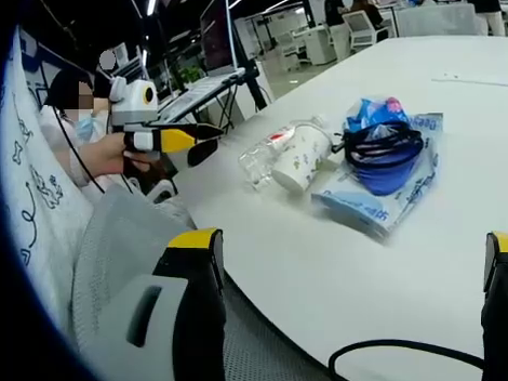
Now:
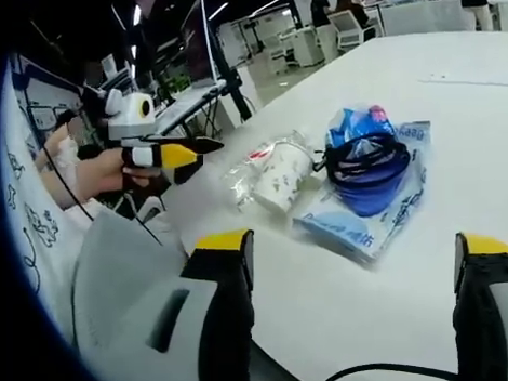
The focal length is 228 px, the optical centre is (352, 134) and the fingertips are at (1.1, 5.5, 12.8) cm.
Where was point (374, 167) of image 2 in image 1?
[390, 150]
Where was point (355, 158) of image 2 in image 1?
[372, 140]
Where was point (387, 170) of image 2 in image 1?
[402, 153]
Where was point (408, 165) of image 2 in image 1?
[421, 150]
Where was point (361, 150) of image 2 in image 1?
[378, 134]
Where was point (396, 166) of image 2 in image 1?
[410, 150]
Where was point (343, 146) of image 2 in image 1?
[360, 131]
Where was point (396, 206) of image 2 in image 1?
[409, 186]
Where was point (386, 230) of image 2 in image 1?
[400, 206]
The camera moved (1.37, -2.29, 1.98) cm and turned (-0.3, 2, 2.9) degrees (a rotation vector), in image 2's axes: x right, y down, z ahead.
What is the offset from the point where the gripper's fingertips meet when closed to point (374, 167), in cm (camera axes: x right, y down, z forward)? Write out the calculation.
Same point in image 1: (390, 150)
Lens distortion: small
Corrected for the turn = (390, 150) rotated by (0.3, -2, -2.9) degrees = (383, 147)
Parallax in y = 147 − 167 = -20 px
Pixels from centre = 147 − 134 = 13 px
Depth = (focal length × move down − pixels from centre × move ahead) / parallax = (228 × (-2.29) − 13 × 1.98) / (-20) = (-522.12 − 25.74) / (-20) = -547.86 / (-20) = 27.4 cm
Right of the camera = (x − centre x) × depth / focal length = (374 − 352) × 27.4 / 228 = 2.6 cm
Down from the camera = (y − centre y) × depth / focal length = (167 − 134) × 27.4 / 228 = 4.0 cm
Offset = (right, down, depth) − fingertips = (2.6, 4.0, 27.4) − (1.1, 5.5, 12.8) = (1.5, -1.5, 14.6) cm
Between the fingers? no
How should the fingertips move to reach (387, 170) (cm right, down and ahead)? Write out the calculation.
Same point in image 1: (402, 153)
Lens distortion: small
Corrected for the turn = (402, 153) rotated by (0.3, -2, -2.9) degrees = (395, 149)
Parallax in y = 149 − 170 = -21 px
Pixels from centre = 149 − 134 = 15 px
Depth = (focal length × move down − pixels from centre × move ahead) / parallax = (228 × (-2.29) − 15 × 1.98) / (-21) = (-522.12 − 29.7) / (-21) = -551.82 / (-21) = 26.3 cm
Right of the camera ≈ 4.1 cm
Down from the camera ≈ 4.3 cm
Offset = (right, down, depth) − fingertips = (4.1, 4.3, 26.3) − (1.1, 5.5, 12.8) = (3.0, -1.2, 13.5) cm
Between the fingers? no
